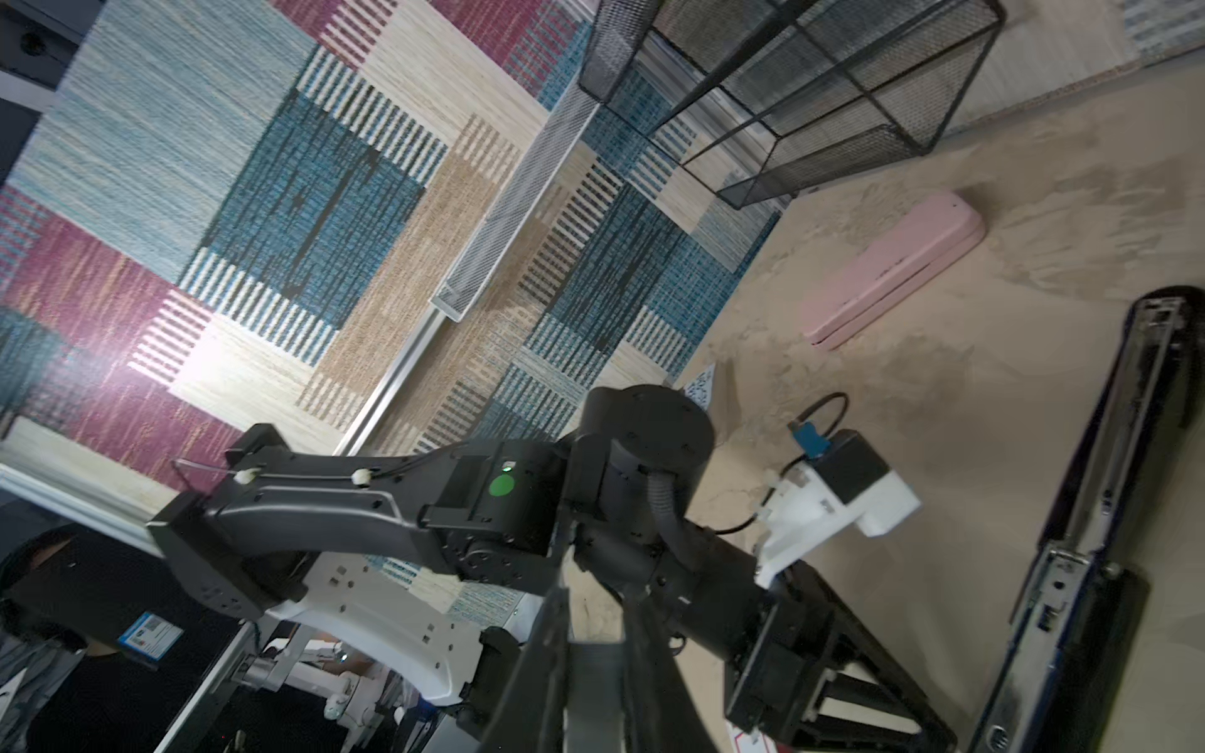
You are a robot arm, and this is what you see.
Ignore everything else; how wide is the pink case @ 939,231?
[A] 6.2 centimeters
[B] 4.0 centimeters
A

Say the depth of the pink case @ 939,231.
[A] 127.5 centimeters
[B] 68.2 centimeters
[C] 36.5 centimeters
C

